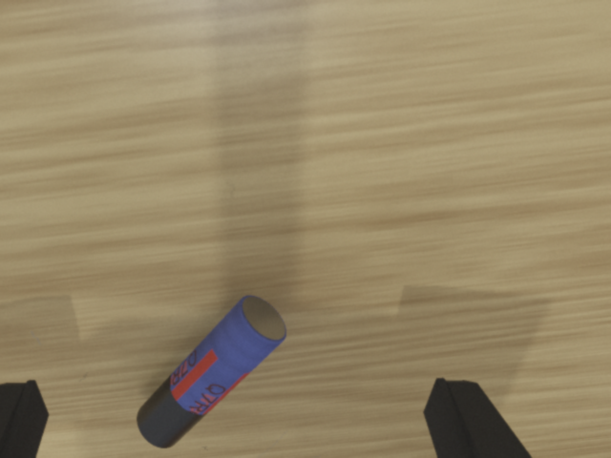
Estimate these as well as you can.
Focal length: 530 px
Operator: How far apart are the fingertips and the battery? A rough figure will do.
Robot: About 2 cm.
Operator: my fingertips and point (428, 349), less than 3.8 cm apart? (Y/N)
Robot: N.
Operator: Distance from the jaw tips to point (378, 432) along the approach axis? A rough figure will do.
Robot: About 3 cm.
Operator: Which way, and how far, should the hand shift sideways to be centered on point (378, 432)? A rough figure will do.
Robot: Right: 5 cm.
Operator: How long is a straight line from the fingertips to point (324, 362)? A rough figure will do.
Robot: About 5 cm.
